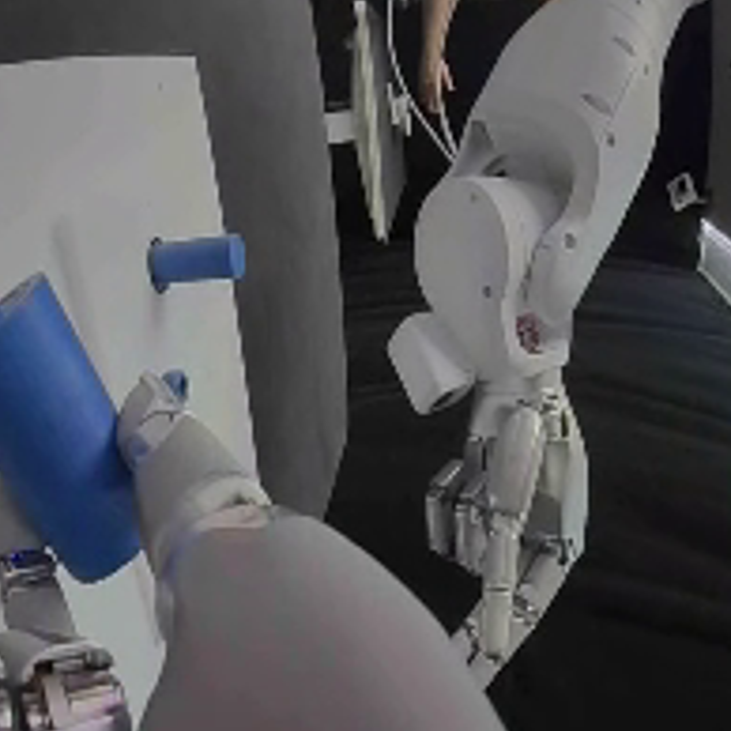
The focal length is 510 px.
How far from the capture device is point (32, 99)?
6.42 inches

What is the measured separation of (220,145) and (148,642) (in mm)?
266

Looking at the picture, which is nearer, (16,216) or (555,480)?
(16,216)

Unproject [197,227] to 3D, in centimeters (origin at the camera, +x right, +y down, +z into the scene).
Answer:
(-9.2, -6.7, 29.1)

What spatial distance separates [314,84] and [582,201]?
406 mm

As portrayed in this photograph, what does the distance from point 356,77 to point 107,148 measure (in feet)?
5.386

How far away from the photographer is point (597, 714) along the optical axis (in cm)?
78.6

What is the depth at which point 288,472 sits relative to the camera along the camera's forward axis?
491mm

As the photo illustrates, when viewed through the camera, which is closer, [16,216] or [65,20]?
[16,216]

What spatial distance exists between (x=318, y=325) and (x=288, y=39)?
25.6 cm

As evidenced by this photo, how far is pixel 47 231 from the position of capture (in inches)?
6.54

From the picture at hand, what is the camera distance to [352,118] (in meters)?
1.710

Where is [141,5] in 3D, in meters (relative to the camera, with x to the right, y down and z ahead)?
(-0.103, -0.166, 0.250)

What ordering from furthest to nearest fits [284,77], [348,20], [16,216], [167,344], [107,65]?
[348,20] → [284,77] → [167,344] → [107,65] → [16,216]

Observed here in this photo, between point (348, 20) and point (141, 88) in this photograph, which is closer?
point (141, 88)

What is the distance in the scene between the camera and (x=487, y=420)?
36.5cm

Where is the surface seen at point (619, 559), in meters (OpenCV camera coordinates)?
(0.560, 0.281, 1.041)

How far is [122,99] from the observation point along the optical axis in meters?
0.224

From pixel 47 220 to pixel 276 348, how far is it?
0.294 metres

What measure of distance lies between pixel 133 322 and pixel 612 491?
1.233 m

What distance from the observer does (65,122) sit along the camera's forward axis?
0.596 ft

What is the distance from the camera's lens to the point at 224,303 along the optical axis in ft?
1.078

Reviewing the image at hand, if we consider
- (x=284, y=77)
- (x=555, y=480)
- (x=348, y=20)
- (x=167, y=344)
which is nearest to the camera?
(x=167, y=344)
